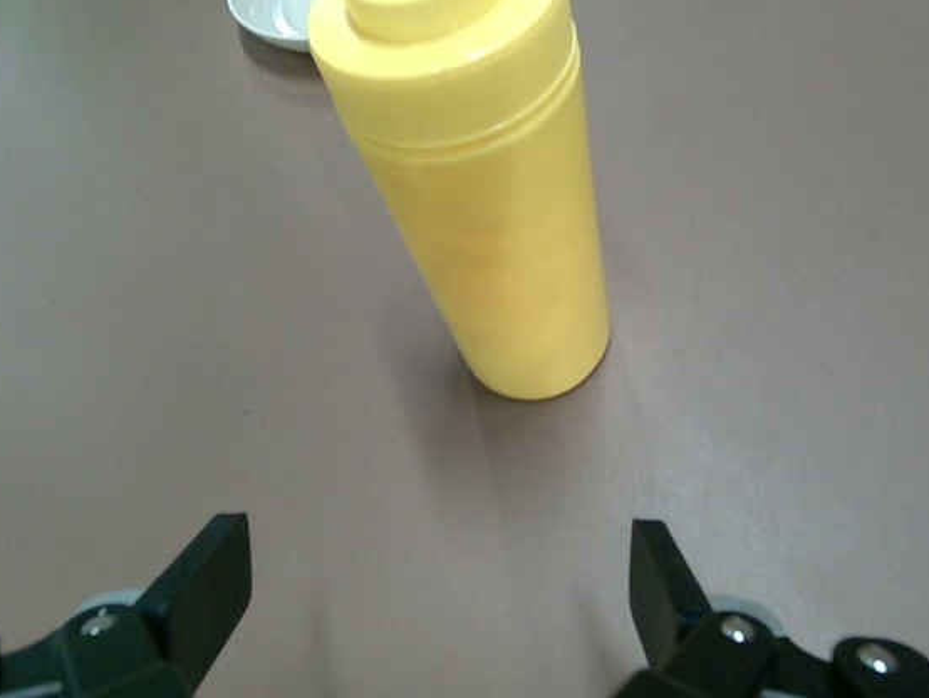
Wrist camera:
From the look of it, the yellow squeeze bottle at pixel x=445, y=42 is 13.0 centimetres from the camera.
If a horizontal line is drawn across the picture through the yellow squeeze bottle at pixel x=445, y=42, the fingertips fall below it.
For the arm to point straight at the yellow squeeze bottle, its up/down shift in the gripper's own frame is 11.4 centimetres up.
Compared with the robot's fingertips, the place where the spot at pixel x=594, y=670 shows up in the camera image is lower.
